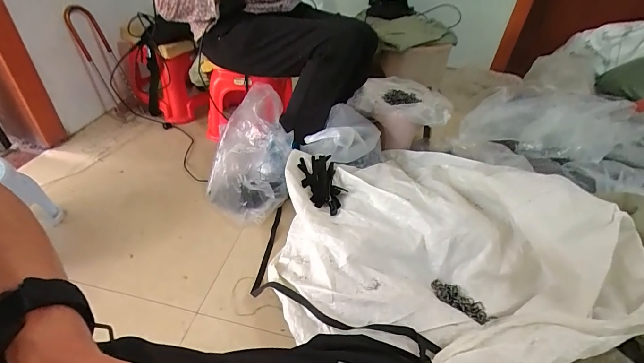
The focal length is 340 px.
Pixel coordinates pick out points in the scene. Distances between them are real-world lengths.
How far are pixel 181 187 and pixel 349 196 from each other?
55.6 centimetres

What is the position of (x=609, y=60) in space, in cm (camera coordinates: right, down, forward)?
(144.4, -60.6, 168.8)

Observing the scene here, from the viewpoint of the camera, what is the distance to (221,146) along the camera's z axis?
97.2 centimetres

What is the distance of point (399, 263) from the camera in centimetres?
67.6

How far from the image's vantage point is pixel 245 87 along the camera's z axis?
1135 millimetres

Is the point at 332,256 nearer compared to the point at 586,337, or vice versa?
the point at 586,337

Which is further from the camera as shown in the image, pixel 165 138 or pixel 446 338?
pixel 165 138

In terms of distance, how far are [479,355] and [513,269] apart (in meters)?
0.220

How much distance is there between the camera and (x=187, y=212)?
964 millimetres

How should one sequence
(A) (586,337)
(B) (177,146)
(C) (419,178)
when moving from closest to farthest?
1. (A) (586,337)
2. (C) (419,178)
3. (B) (177,146)

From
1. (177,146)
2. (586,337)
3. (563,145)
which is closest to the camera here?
(586,337)

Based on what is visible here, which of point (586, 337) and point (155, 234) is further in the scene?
point (155, 234)

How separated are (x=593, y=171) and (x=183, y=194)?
1.215 meters

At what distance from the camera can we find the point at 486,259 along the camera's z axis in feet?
2.212

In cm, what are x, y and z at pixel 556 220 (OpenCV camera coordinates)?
(42.8, 7.1, 61.3)

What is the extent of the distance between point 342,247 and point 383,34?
1222 millimetres

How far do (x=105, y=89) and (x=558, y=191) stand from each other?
1456mm

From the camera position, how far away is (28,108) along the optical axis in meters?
1.046

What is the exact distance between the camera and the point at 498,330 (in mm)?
531

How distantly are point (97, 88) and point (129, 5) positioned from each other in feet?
1.056

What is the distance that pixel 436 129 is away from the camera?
1352mm

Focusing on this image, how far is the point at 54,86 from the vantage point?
113.5cm

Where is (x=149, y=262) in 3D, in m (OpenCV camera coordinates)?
(-0.421, 0.198, 0.822)
